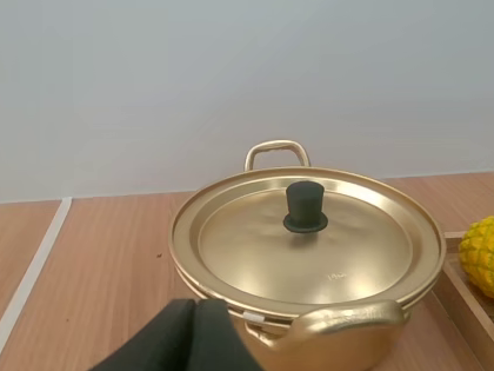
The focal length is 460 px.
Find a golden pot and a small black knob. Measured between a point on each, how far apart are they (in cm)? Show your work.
Golden pot: pixel (320, 257), depth: about 26.4 cm
Small black knob: pixel (305, 218), depth: about 28.0 cm
Difference across the image: about 2.3 cm
Depth difference = 28.0 - 26.4 = 1.6 cm
Total distance = sqrt(difference across the image^2 + depth difference^2) = sqrt(2.3^2 + 1.6^2) = 2.8 cm
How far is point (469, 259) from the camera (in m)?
0.312
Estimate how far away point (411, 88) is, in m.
0.460
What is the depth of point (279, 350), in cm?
23.0
